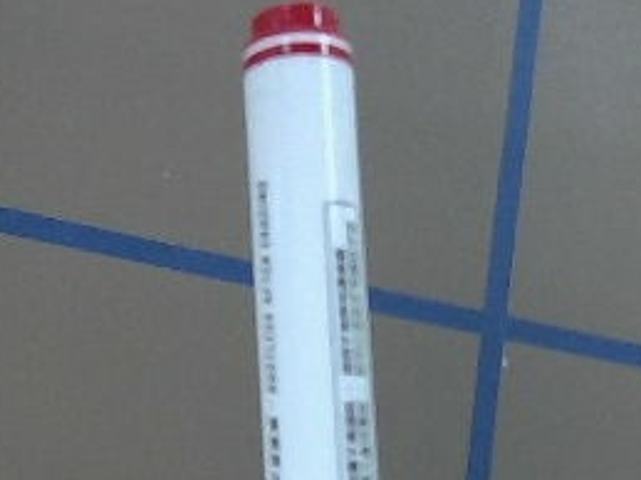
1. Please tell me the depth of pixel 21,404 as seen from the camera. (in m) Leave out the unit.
0.40
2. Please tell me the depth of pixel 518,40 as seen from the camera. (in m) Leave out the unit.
0.50
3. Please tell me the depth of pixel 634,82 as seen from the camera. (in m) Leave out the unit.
0.51
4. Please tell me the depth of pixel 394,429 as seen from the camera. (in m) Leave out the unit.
0.44
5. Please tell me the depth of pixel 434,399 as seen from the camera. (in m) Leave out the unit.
0.45
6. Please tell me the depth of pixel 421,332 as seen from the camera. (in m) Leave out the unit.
0.45
